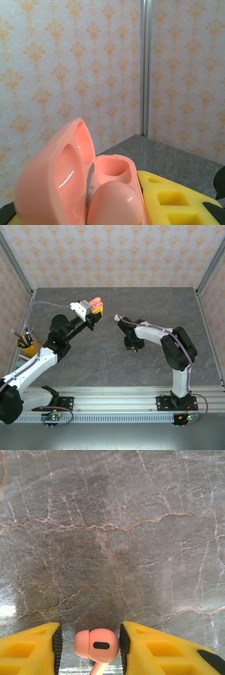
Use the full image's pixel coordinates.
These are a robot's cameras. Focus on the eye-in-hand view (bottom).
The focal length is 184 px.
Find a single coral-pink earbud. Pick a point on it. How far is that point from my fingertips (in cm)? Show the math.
Where the fingertips would meet: pixel (91, 629), depth ≈ 9.3 cm
Single coral-pink earbud: pixel (96, 644), depth ≈ 8.4 cm
Forward = object depth - fingertip depth = 8.4 - 9.3 = -0.9 cm
Right of the fingertips ≈ 0.2 cm
Down from the fingertips ≈ 0.3 cm
Straight-line distance = √(forward² + right² + down²) = √((-0.9)² + 0.2² + 0.3²) = 1.0 cm
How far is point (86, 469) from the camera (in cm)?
7.2
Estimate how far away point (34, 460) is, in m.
0.069
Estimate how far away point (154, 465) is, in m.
0.074
